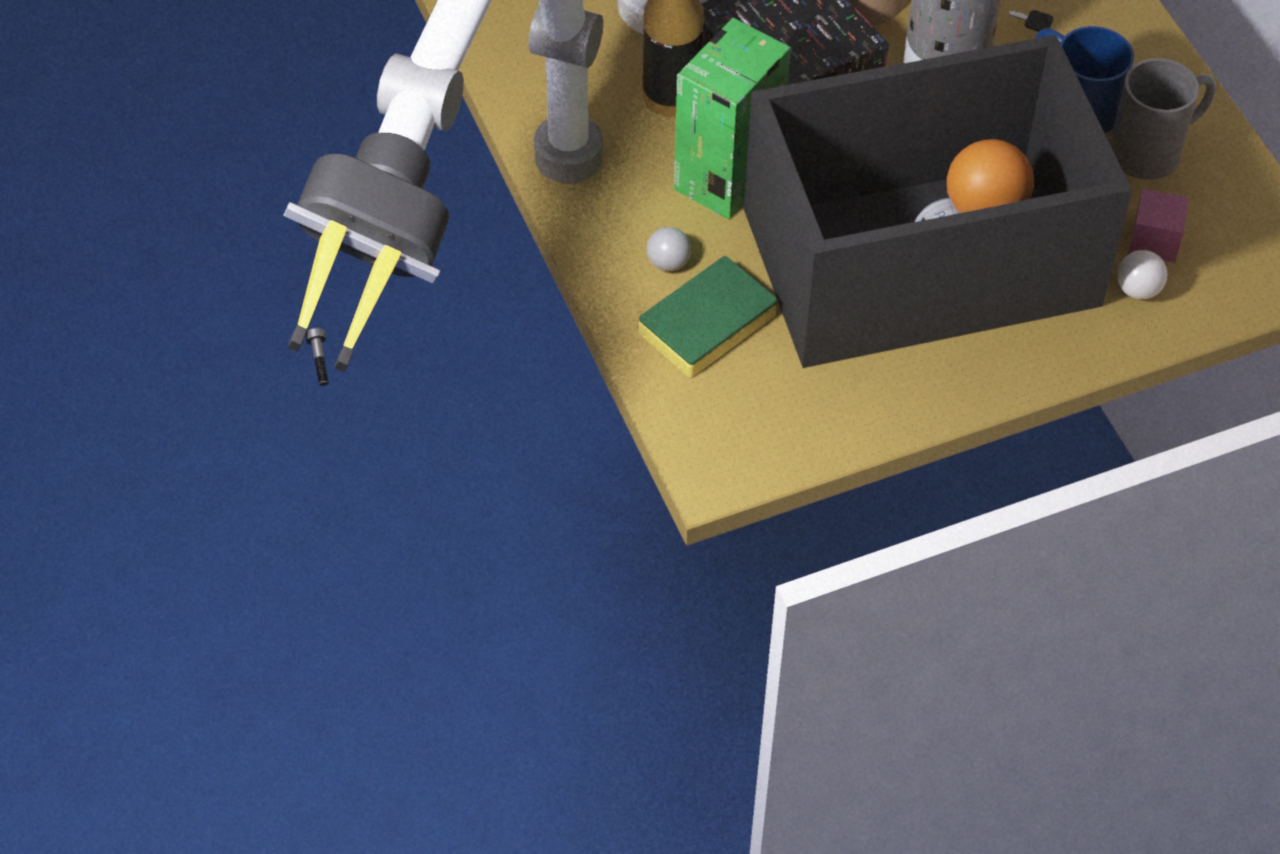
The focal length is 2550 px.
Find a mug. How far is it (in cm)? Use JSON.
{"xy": [1157, 116], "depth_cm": 246.0}
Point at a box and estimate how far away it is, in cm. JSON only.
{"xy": [722, 113], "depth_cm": 238.5}
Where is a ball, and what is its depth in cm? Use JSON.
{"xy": [668, 248], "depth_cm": 242.7}
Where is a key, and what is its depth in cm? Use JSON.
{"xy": [1035, 19], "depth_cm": 265.7}
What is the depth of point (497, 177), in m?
3.759
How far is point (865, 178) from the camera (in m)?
2.494
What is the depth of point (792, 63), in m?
2.546
